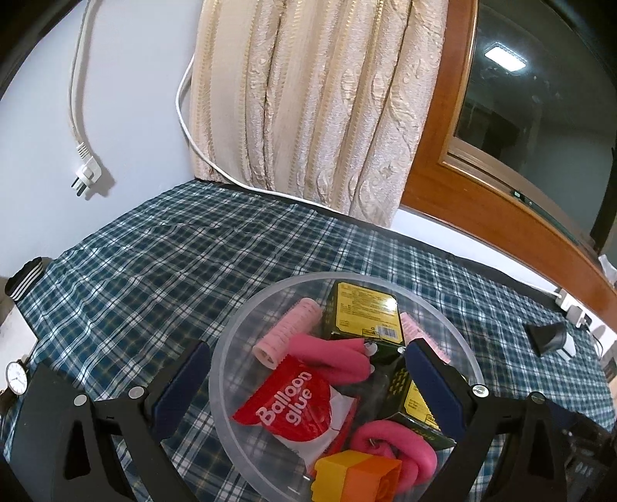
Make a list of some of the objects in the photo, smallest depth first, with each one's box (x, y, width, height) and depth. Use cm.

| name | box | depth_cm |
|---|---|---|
| pink hair curler | [350, 420, 87, 73] | 10.3 |
| clear plastic bowl | [209, 272, 275, 230] | 11.3 |
| yellow and black box | [378, 359, 77, 91] | 12.9 |
| red balloon glue packet | [233, 356, 124, 114] | 13.3 |
| pink hair curler | [288, 334, 85, 51] | 15.2 |
| yellow and black box | [323, 281, 82, 83] | 19.3 |
| pink hair curler | [252, 298, 70, 71] | 20.0 |
| pink hair curler | [400, 312, 51, 52] | 20.5 |

